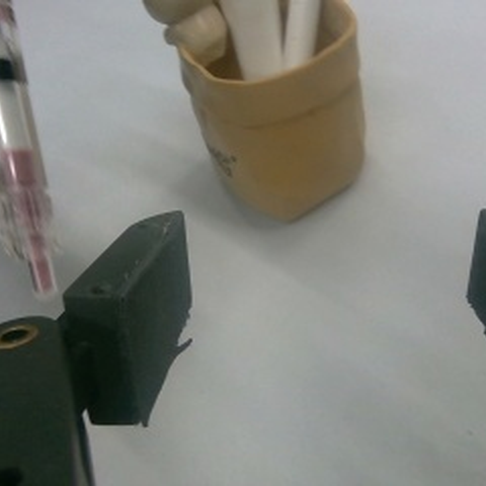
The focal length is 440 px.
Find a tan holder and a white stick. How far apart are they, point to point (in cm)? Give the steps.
Tan holder: at (280, 122), depth ≈ 16.3 cm
White stick: at (262, 63), depth ≈ 18.3 cm
Offset in the image plane ≈ 3.1 cm
Depth offset = 18.3 - 16.3 = 2.0 cm
Distance = √(offset in the image plane² + depth offset²) = √(3.1² + 2.0²) = 3.7 cm
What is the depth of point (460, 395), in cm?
15.1
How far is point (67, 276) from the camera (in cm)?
20.9
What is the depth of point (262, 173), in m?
0.181
